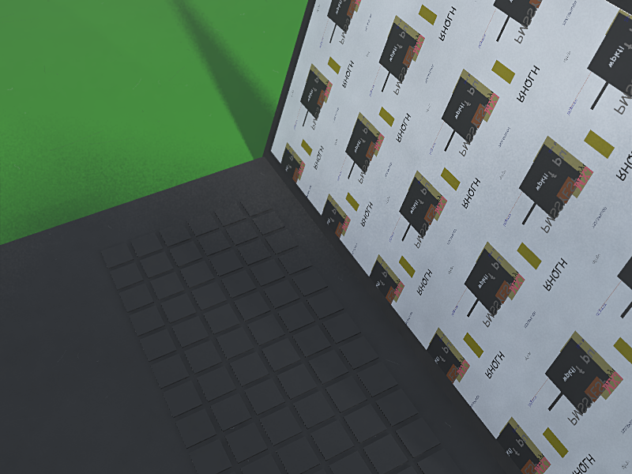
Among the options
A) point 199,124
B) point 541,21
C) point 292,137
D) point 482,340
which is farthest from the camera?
point 199,124

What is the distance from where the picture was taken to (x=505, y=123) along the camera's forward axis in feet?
0.999

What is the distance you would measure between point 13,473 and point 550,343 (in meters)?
0.257

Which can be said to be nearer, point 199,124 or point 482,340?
point 482,340

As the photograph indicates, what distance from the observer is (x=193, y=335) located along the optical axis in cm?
37.9

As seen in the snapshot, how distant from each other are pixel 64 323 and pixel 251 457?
0.452 ft

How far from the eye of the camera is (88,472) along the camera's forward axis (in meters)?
0.325

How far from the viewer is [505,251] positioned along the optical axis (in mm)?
311

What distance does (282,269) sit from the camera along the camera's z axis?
0.414m

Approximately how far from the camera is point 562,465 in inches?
11.67

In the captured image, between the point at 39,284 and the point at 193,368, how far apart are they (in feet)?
0.382

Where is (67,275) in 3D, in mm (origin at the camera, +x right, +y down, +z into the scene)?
(-150, 23, 411)

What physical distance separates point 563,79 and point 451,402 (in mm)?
170

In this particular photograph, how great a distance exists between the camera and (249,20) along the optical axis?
0.648 meters

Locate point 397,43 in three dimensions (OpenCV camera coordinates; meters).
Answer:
(0.043, -0.102, 0.359)

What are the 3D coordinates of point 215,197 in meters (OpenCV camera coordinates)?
(-0.068, -0.026, 0.459)

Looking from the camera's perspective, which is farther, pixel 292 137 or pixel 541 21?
pixel 292 137

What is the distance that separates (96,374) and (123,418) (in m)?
0.033

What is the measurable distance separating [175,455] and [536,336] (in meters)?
0.180

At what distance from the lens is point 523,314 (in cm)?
30.6

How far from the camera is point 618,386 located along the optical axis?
0.886ft

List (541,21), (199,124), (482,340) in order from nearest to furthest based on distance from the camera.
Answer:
(541,21) < (482,340) < (199,124)
